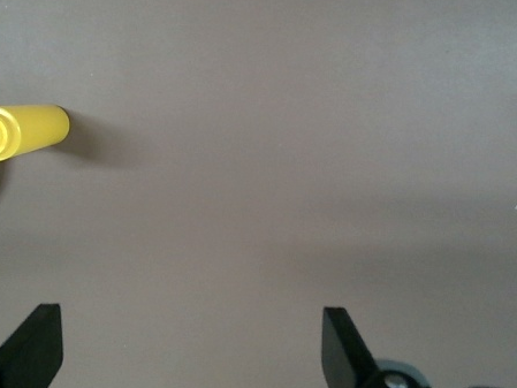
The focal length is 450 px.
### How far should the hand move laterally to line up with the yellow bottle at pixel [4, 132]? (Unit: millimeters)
176 mm left

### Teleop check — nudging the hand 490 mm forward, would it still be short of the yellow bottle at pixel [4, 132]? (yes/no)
no

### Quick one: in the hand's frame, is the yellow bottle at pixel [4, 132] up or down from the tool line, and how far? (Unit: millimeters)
53 mm up

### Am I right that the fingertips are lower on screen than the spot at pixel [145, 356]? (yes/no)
no

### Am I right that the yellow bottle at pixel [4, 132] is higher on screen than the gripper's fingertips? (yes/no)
yes

